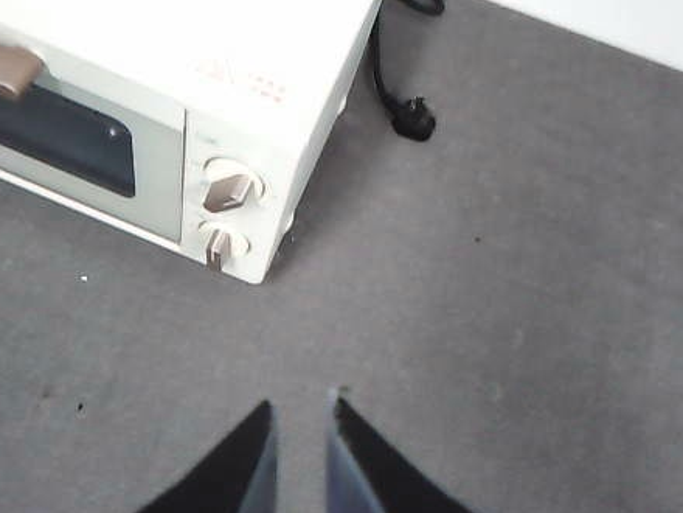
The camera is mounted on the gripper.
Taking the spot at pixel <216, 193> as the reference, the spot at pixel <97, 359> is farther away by 3.5 inches.
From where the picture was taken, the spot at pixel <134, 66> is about 13.9 inches away.
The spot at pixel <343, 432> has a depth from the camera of 4.5 inches.
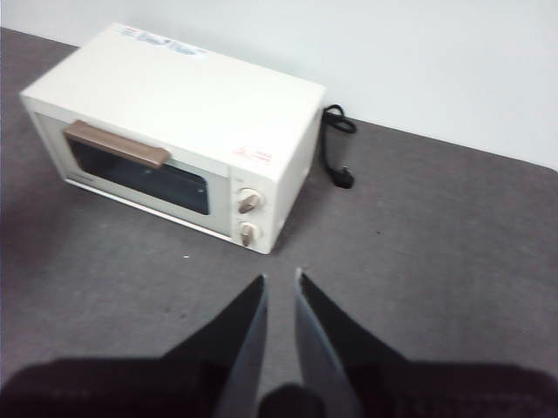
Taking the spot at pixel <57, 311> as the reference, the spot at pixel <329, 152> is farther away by 10.1 inches.
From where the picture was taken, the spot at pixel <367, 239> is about 26.4 inches away.
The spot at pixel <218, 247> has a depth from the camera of 24.7 inches.
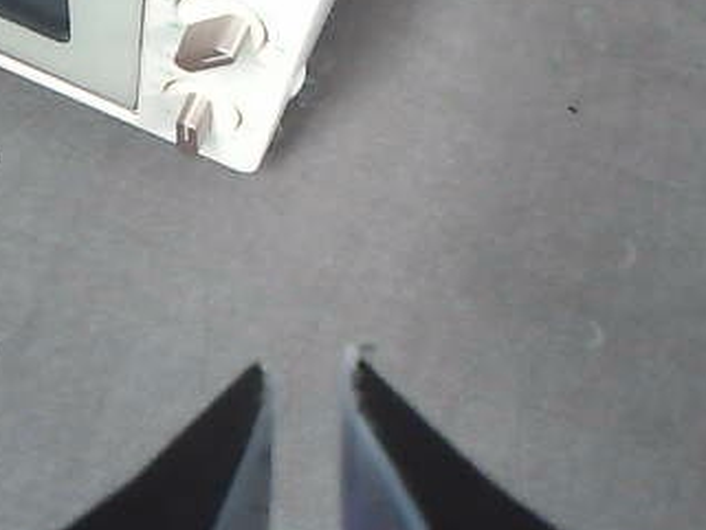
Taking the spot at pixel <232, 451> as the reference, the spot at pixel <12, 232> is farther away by 14.8 inches.
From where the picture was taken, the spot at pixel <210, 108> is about 16.8 inches away.
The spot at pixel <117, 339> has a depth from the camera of 18.7 inches.
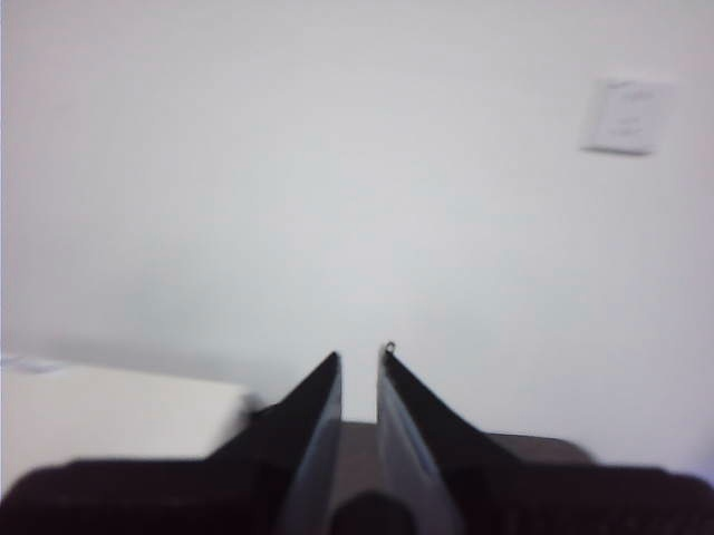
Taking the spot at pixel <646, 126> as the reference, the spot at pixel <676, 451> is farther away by 7.2 inches.
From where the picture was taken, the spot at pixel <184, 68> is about 25.8 inches away.
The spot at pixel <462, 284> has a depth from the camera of 29.5 inches.
